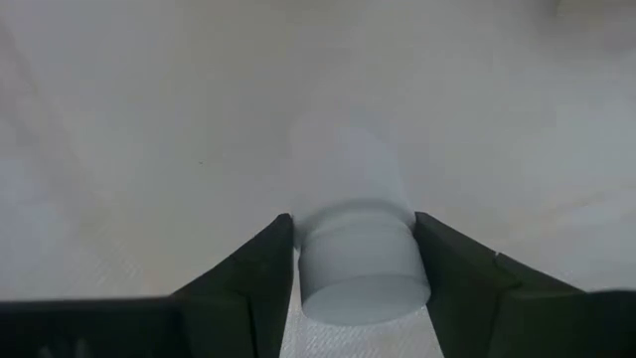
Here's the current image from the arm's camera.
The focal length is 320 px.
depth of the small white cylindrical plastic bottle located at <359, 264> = 79 millimetres.
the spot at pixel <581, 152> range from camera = 163 millimetres.
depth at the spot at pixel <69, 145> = 165 millimetres.
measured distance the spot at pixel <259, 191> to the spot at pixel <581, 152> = 169 millimetres.
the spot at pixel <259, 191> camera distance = 169 millimetres.
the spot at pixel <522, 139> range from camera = 162 millimetres.
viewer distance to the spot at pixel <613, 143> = 162 millimetres.
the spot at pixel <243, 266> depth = 68 millimetres.
